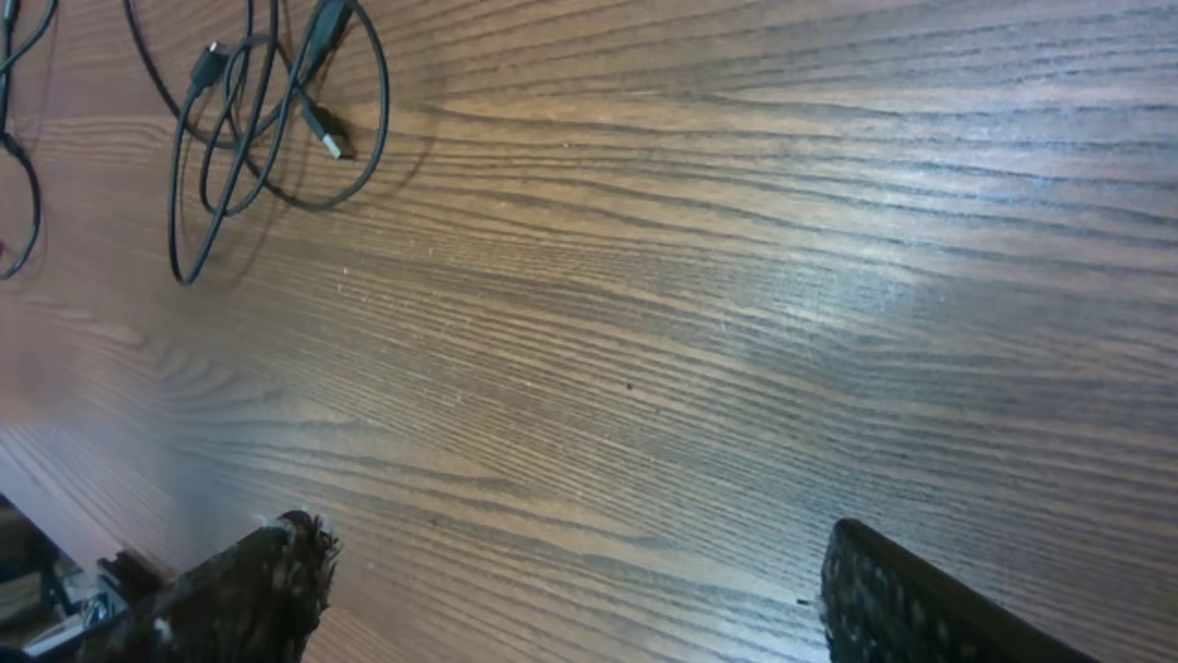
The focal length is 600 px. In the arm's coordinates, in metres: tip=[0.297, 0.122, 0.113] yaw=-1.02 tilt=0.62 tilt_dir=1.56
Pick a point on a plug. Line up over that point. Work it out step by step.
Plug: at (324, 122)
Where the gripper would land: (775, 397)
Gap right in the picture ≈ -0.231 m
Gap up in the picture ≈ 0.115 m
Picture right, in the arm's axes = (cos(yaw), sin(yaw)) = (cos(-1.02), sin(-1.02)) = (0.523, -0.852)
Picture up, in the arm's axes = (-sin(yaw), cos(yaw)) = (0.852, 0.523)
Move = gap right × picture right + gap up × picture up = -0.231 × (0.523, -0.852) + 0.115 × (0.852, 0.523) = (-0.023, 0.257) m
New position = tip + move = (0.297, 0.122) + (-0.023, 0.257) = (0.274, 0.379) m
Length of the move = √((-0.023)² + 0.257²) = 0.258 m
Already lined up (within 0.02 m)? 0.258 ≥ 0.02, so no
